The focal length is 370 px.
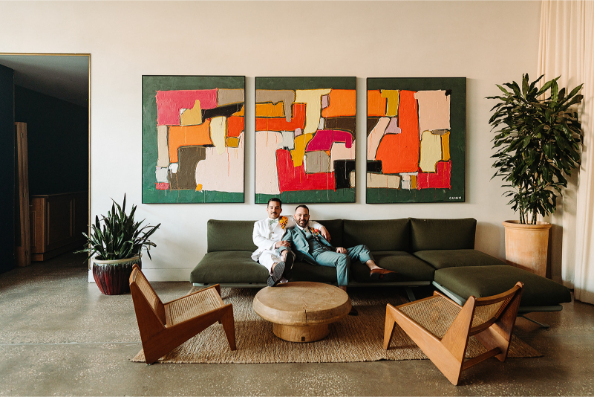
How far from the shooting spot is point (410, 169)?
448 cm

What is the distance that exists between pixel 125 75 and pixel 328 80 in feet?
7.97

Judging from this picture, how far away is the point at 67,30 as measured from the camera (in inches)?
170

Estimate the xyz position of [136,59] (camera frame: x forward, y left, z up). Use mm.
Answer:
(4371, 1921, 1655)

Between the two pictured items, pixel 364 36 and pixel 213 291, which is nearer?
pixel 213 291

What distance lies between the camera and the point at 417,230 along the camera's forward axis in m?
4.29

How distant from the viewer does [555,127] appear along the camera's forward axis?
3783 mm

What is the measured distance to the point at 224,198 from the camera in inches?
175

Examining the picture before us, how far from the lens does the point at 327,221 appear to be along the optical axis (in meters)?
4.25

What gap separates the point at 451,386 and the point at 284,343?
1.16 m

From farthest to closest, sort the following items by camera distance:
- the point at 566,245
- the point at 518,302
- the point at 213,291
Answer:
1. the point at 566,245
2. the point at 213,291
3. the point at 518,302

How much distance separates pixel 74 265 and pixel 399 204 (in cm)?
454

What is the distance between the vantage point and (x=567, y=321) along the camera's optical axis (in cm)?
324

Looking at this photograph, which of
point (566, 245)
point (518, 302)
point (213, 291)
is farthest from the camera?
point (566, 245)

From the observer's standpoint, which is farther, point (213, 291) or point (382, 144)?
point (382, 144)

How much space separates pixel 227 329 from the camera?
2615 millimetres

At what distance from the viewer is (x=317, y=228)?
4008 millimetres

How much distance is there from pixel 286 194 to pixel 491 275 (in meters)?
2.34

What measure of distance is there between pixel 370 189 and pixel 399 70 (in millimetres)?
1499

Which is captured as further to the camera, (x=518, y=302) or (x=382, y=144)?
(x=382, y=144)

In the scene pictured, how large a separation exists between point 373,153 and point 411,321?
2450mm

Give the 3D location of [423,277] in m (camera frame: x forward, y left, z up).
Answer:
(3.54, -1.23, -0.77)

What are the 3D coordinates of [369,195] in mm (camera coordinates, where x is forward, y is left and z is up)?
(4484, -888, 32)
